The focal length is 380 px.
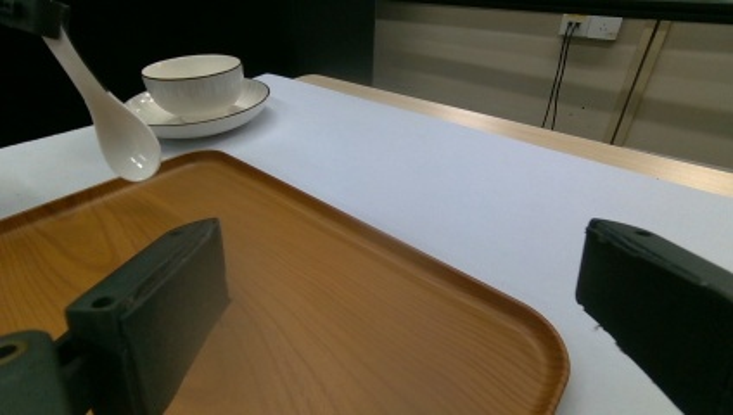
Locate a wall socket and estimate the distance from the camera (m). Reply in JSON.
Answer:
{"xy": [592, 26], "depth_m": 1.145}

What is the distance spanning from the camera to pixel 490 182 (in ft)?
1.119

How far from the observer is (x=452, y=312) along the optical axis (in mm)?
219

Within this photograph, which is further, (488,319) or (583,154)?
(583,154)

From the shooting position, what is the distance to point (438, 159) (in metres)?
0.380

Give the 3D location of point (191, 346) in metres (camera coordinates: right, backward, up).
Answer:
(-0.034, -0.073, -0.027)

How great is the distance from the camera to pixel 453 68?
150.9 centimetres

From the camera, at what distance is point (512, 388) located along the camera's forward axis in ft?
0.591

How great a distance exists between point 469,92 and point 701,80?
707 millimetres

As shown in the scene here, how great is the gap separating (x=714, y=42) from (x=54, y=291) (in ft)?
4.845

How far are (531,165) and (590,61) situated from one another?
43.42 inches

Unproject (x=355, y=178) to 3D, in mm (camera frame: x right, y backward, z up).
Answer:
(-10, -355, 26)

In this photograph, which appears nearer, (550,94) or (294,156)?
(294,156)

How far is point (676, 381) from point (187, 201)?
33.5cm

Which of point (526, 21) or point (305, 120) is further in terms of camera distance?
point (526, 21)

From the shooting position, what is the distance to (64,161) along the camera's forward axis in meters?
0.399

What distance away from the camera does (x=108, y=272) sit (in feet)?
0.823

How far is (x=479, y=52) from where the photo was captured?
1413 mm
